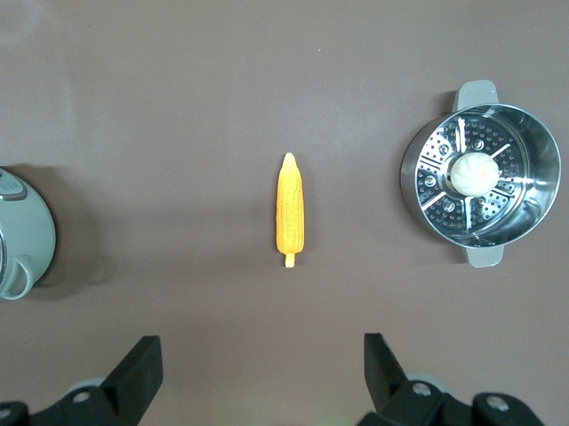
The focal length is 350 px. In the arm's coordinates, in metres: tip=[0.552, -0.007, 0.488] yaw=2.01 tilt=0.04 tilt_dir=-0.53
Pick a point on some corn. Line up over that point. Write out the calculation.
Corn: pixel (289, 190)
Where the gripper would land: (287, 212)
Offset right in the picture ≈ 0.004 m
Offset up in the picture ≈ 0.039 m
Picture right, in the arm's axes = (cos(yaw), sin(yaw)) = (cos(2.01), sin(2.01)) = (-0.425, 0.905)
Picture up, in the arm's axes = (-sin(yaw), cos(yaw)) = (-0.905, -0.425)
Move = offset right × picture right + offset up × picture up = 0.004 × (-0.425, 0.905) + 0.039 × (-0.905, -0.425) = (-0.037, -0.013) m
Target = tip + move = (0.552, -0.007) + (-0.037, -0.013) = (0.515, -0.020) m
Distance to move = √((-0.037)² + (-0.013)²) = 0.039 m
Lined up before moving (within 0.02 m)? 0.039 ≥ 0.02, so no
